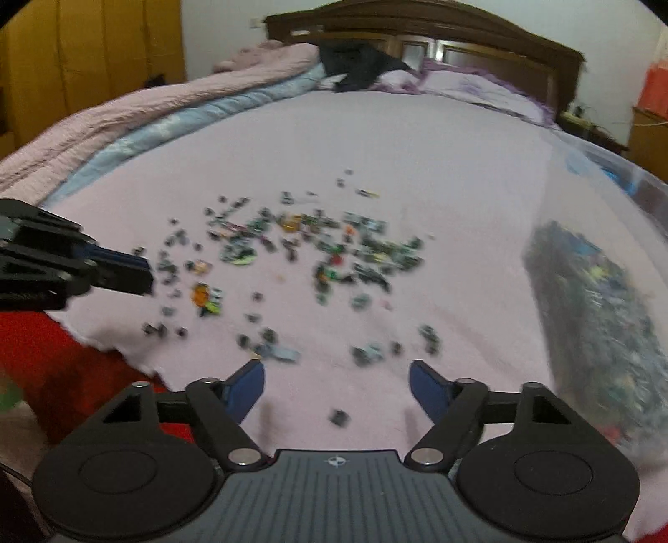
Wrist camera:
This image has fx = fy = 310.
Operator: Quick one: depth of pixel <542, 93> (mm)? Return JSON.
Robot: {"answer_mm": 1241}
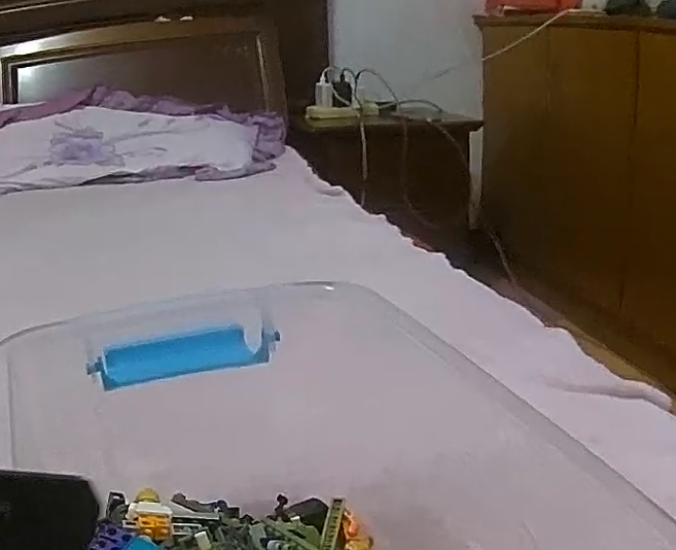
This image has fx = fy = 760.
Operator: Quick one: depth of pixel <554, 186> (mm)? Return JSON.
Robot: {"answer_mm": 1950}
